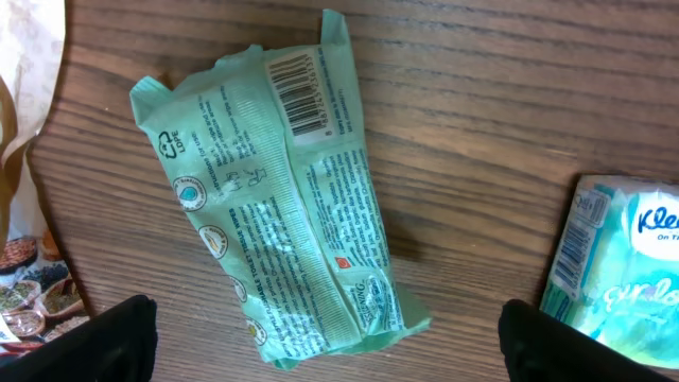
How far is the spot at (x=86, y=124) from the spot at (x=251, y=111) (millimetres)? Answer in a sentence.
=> The distance of the spot at (x=86, y=124) from the spot at (x=251, y=111) is about 80 mm.
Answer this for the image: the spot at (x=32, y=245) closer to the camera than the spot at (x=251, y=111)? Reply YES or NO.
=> NO
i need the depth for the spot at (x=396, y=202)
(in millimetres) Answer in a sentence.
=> The distance between the camera and the spot at (x=396, y=202) comes out to 146 mm.
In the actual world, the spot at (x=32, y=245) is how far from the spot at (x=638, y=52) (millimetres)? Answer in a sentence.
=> The estimated distance from the spot at (x=638, y=52) to the spot at (x=32, y=245) is 248 mm.
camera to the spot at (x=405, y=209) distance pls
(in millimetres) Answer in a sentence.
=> From the lens, the spot at (x=405, y=209) is about 148 mm away.
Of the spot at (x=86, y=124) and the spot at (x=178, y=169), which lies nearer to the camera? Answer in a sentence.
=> Between the spot at (x=178, y=169) and the spot at (x=86, y=124), the nearer to the camera turns out to be the spot at (x=178, y=169).
